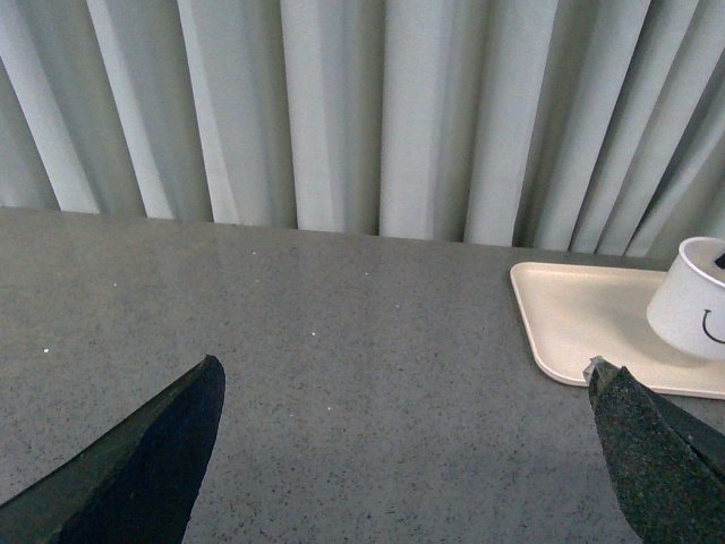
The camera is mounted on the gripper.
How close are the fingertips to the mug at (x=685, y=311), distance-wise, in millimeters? About 409 millimeters straight-line.
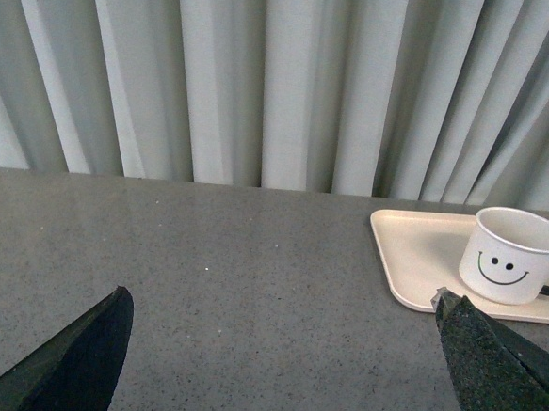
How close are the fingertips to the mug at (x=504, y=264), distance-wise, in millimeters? About 420 millimeters straight-line.
